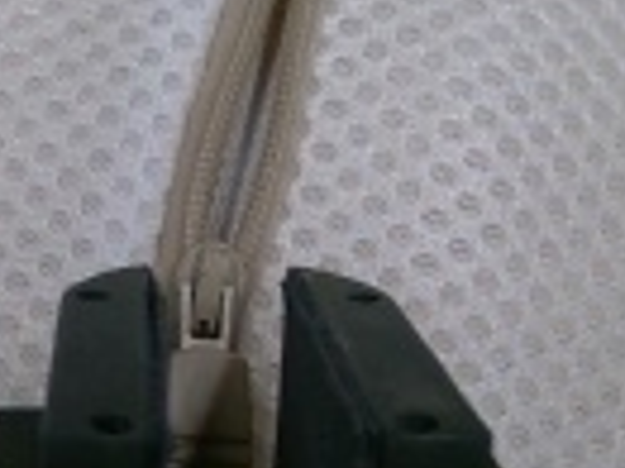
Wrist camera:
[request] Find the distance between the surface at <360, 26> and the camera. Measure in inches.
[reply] 5.3 inches
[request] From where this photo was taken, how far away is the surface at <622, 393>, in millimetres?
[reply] 125 millimetres
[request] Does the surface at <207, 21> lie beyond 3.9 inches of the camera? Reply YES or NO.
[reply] YES
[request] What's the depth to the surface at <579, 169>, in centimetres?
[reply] 13.4 centimetres
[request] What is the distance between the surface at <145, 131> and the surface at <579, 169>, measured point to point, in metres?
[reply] 0.053 metres
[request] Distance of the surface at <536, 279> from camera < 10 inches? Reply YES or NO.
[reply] YES
